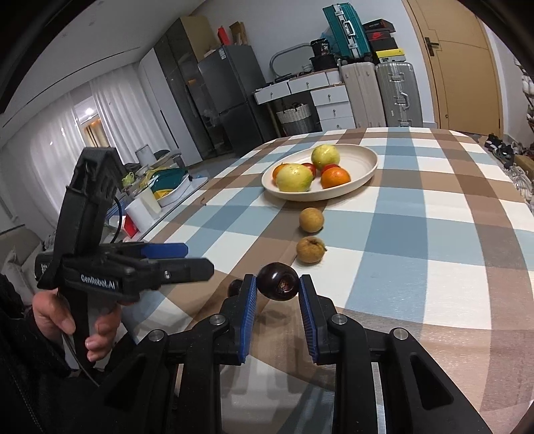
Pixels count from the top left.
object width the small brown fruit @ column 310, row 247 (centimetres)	3
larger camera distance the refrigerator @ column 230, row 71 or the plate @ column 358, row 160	refrigerator
